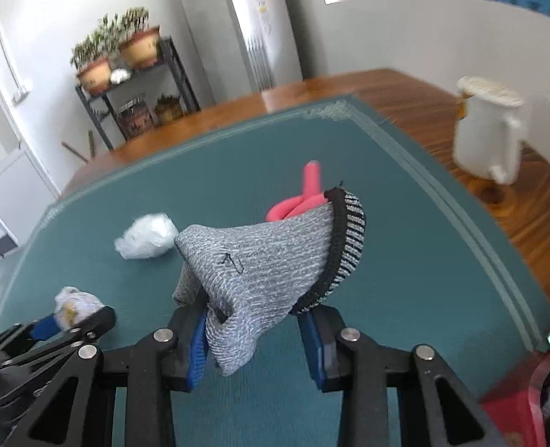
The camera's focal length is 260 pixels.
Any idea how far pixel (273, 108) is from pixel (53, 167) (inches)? 83.9 inches
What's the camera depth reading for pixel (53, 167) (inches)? I'd say 60.5 inches.
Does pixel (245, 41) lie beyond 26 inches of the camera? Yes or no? yes
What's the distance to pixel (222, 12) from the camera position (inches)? I'd say 33.8 inches.
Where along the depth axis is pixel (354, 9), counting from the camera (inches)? Somewhere near 23.2 inches.
